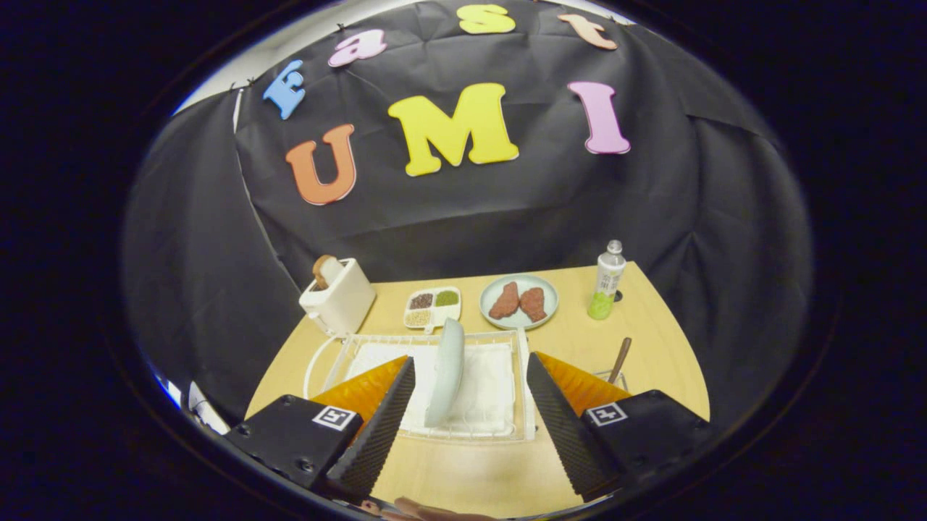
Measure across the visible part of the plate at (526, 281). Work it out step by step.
Real size ≈ 19.7 cm
Opposite edges: (479, 302), (558, 302)
Apparent size = 558 - 479 = 79 px
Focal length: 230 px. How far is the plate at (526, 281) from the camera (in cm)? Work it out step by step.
Distance from the camera = focal length * real size / apparent size = 230 * 19.7 / 79 = 57.4 cm
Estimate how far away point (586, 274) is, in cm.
63.7
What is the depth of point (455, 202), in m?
0.674
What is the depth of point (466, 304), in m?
0.611
